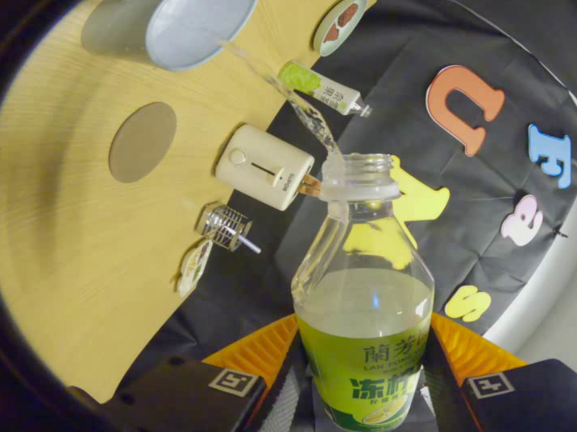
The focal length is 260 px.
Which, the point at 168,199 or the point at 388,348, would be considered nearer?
the point at 388,348

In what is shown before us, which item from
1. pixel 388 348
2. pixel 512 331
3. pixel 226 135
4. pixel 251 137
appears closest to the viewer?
pixel 388 348

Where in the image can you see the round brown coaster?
(143,142)

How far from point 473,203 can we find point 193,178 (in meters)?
0.90

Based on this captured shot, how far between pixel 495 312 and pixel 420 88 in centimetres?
126.1

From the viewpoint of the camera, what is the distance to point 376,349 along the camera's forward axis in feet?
0.27

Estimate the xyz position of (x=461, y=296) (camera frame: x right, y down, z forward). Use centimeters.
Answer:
(71.7, 42.0, 89.1)

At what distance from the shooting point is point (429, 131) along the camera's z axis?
688 mm

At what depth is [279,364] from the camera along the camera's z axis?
91 mm

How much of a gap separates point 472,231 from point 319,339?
97.2 cm

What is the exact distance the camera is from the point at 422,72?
61.5cm

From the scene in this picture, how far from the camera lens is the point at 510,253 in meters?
0.81

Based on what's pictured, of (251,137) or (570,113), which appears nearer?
(251,137)

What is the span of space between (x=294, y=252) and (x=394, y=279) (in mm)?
761

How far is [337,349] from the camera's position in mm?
88

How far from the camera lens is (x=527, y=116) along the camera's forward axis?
609mm

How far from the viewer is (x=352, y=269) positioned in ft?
0.30

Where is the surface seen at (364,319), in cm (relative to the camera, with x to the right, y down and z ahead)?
(2.5, 4.3, 8.4)

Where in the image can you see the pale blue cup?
[189, 16]
